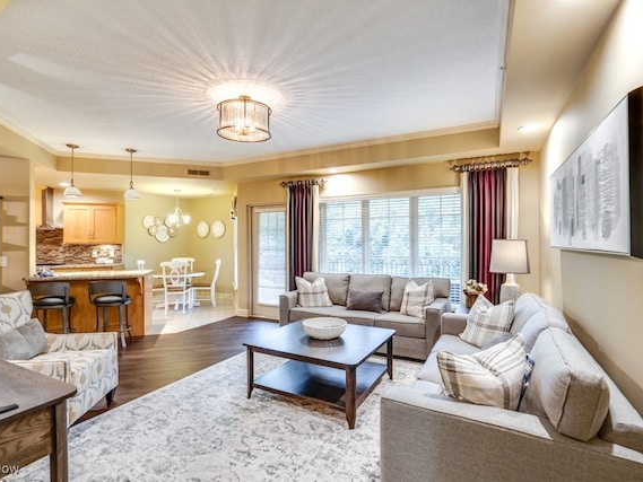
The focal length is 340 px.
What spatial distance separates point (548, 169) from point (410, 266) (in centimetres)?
212

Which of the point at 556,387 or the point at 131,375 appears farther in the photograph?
the point at 131,375

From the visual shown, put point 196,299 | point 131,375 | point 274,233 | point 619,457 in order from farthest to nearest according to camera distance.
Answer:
point 196,299
point 274,233
point 131,375
point 619,457

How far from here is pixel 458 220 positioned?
182 inches

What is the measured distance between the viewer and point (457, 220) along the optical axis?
463cm

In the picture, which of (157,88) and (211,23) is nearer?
(211,23)

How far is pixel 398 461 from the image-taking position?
1.60 metres

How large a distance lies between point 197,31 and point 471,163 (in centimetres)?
357

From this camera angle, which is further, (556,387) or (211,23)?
(211,23)

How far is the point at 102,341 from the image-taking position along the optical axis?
299 centimetres

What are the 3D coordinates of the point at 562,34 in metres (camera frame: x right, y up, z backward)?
(1.31, 1.13, -1.84)

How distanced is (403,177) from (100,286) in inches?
173

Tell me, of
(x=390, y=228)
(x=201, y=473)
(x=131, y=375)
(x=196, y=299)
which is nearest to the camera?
(x=201, y=473)

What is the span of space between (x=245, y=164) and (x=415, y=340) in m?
3.94

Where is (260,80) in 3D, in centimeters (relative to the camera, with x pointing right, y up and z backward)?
(-53, 138, -288)

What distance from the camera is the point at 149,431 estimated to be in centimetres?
243

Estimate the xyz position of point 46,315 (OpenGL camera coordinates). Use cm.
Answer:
(-358, -97, -434)

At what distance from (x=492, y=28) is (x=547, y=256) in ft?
8.05

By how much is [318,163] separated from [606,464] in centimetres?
452

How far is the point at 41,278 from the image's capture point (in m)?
4.28

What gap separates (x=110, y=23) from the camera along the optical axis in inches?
82.7

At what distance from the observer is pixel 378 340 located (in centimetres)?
308

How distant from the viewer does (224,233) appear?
8658mm
